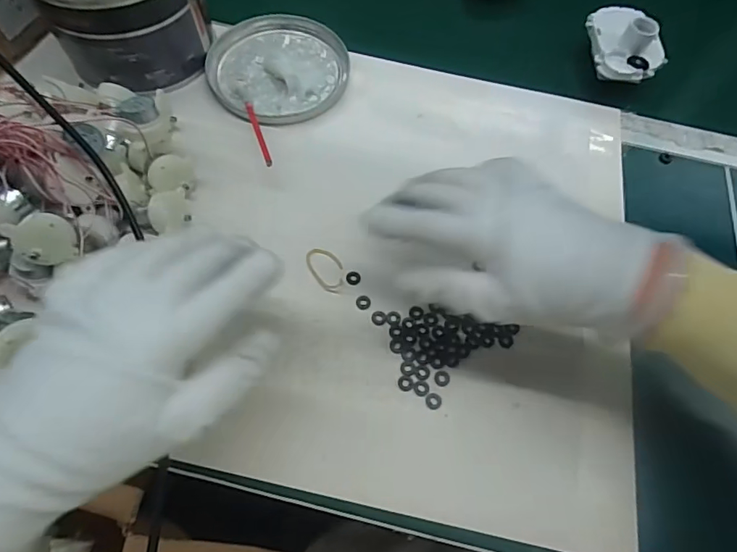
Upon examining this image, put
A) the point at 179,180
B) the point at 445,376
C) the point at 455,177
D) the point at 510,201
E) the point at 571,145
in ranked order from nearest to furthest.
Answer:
the point at 510,201 < the point at 455,177 < the point at 445,376 < the point at 179,180 < the point at 571,145

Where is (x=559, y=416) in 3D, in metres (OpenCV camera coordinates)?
(0.130, 0.095, 0.312)

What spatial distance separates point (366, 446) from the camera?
0.302m

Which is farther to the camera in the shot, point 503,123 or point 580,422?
point 503,123

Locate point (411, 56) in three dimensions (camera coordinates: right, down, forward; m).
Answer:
(0.052, -0.267, 0.541)

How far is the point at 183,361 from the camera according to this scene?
8.82 inches

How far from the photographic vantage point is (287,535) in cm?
41.3

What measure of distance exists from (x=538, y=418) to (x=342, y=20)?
468mm

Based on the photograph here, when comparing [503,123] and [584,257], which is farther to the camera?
[503,123]

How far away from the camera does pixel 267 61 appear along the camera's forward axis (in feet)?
1.379

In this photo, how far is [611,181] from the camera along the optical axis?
39.1 centimetres

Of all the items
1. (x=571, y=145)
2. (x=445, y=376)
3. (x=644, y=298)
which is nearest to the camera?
(x=644, y=298)

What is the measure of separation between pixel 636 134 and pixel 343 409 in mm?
361

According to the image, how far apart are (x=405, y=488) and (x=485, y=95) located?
1.144ft

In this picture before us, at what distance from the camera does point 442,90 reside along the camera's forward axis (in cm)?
42.4

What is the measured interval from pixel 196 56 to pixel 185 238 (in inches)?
9.01

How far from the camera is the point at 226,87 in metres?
0.414

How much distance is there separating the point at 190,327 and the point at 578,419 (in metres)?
0.253

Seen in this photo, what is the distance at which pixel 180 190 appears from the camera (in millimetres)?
354

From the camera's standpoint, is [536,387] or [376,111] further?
[376,111]

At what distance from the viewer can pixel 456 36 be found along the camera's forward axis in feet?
1.739

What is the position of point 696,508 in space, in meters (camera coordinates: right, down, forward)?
(0.216, 0.153, 0.302)
